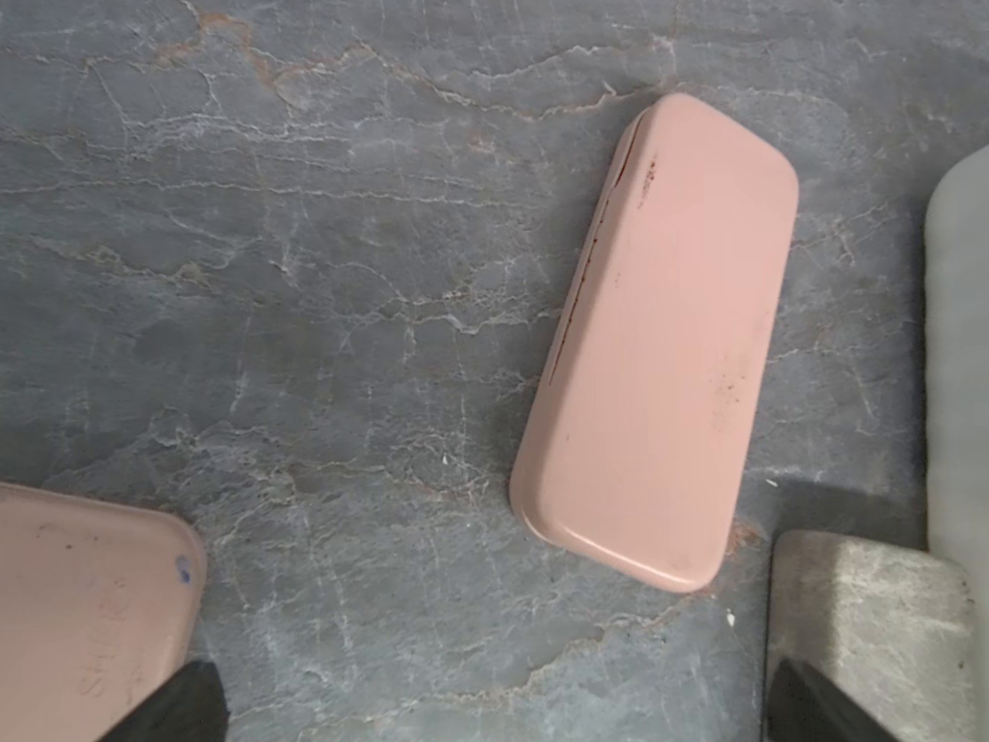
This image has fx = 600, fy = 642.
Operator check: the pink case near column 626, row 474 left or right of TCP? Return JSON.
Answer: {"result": "right"}
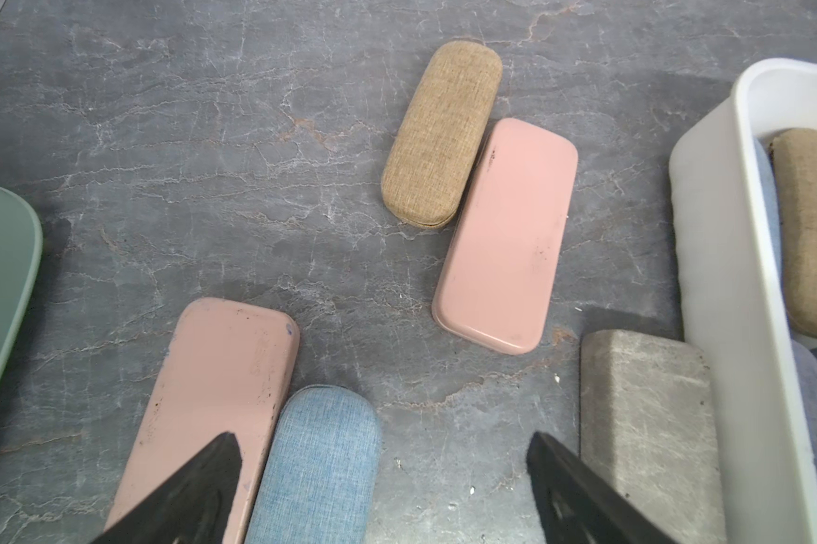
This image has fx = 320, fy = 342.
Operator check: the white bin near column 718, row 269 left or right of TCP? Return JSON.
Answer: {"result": "right"}
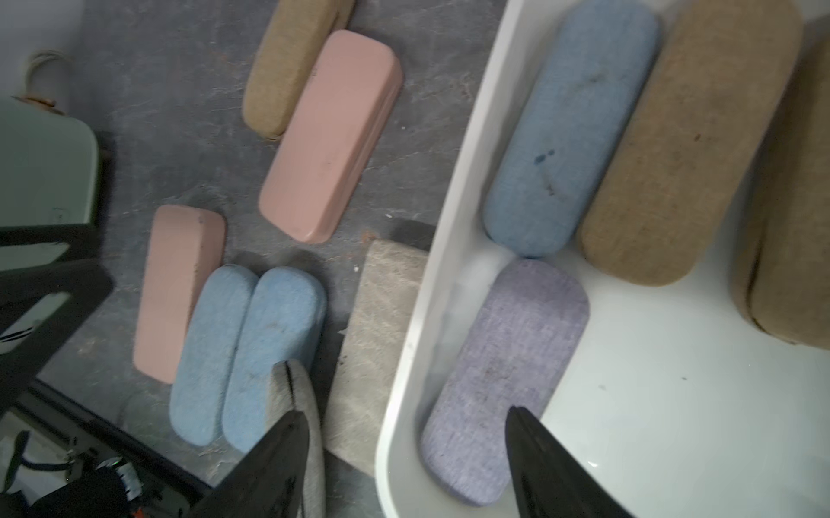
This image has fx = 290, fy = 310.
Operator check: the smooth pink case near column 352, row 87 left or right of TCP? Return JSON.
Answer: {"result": "left"}
